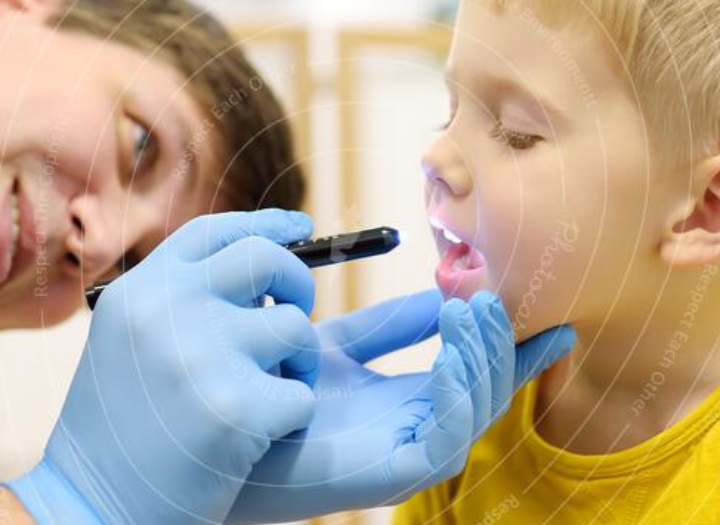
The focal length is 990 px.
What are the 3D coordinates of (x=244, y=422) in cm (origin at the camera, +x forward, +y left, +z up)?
(57, 7, -9)

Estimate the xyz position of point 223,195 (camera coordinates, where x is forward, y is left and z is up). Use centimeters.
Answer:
(65, 9, 4)

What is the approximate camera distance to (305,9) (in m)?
0.64

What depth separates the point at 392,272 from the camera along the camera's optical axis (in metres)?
0.67

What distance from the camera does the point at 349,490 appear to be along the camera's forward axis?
23.5 inches

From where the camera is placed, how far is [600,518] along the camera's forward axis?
634mm

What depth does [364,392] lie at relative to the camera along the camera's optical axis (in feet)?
2.09

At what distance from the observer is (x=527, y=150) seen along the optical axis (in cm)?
57

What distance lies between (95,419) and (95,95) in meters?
0.22

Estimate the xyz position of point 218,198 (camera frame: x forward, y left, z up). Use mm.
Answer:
(650, 94, 42)

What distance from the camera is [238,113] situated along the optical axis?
2.15 feet

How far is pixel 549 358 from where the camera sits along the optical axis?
62 cm

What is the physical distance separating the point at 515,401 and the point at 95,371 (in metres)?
0.29

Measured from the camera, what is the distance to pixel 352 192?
0.65 meters

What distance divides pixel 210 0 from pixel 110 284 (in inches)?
7.7

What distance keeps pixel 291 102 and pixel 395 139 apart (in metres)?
0.07

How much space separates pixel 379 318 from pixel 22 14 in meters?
0.32

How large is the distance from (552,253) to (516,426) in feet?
0.49
